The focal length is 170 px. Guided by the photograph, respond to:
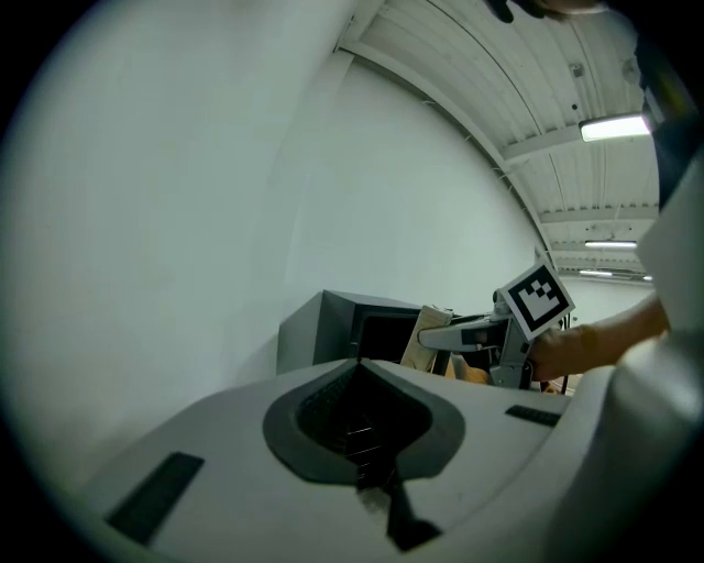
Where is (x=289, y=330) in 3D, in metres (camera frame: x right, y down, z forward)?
(-0.289, 0.225, 0.690)

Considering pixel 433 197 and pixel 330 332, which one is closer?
pixel 330 332

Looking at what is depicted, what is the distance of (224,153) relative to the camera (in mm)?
458

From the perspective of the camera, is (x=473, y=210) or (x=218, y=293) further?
(x=473, y=210)

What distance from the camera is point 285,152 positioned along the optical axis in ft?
1.942

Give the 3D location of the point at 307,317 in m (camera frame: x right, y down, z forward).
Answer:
(-0.215, 0.169, 0.720)

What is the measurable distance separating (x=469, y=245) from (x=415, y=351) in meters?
1.336

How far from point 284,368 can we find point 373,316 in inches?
21.42

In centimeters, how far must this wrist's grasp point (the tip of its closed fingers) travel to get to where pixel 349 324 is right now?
33.9

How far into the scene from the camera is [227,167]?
1.551 feet

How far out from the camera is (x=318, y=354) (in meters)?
0.664

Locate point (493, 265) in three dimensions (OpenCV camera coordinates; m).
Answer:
(1.416, -0.145, 1.416)

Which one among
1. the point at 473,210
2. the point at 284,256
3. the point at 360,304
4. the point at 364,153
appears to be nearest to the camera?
the point at 360,304

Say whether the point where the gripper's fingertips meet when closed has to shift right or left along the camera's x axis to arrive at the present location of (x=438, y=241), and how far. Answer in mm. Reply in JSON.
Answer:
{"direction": "right", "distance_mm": 550}

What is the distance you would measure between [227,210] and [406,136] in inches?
45.43

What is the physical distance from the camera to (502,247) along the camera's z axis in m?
1.514

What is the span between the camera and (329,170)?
27.79 inches

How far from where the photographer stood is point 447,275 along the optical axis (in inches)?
43.08

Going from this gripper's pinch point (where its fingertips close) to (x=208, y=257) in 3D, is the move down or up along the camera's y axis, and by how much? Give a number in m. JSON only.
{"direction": "up", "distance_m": 0.131}

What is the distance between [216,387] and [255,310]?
1.234ft

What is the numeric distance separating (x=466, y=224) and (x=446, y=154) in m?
0.610

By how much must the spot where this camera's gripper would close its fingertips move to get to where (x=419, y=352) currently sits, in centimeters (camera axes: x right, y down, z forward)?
(9.2, 6.0, 12.7)

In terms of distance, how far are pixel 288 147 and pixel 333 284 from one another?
661 millimetres

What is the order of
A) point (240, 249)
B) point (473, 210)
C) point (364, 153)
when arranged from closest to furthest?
point (240, 249), point (364, 153), point (473, 210)

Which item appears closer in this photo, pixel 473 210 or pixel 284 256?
pixel 284 256

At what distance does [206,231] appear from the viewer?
0.467 metres

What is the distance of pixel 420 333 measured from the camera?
232 mm
